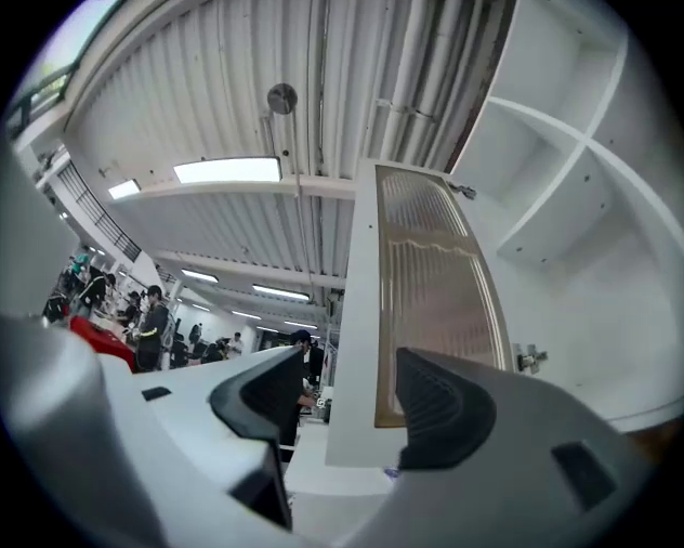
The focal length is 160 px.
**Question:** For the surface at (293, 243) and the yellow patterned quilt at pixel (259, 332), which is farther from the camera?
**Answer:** I can't see the yellow patterned quilt here.

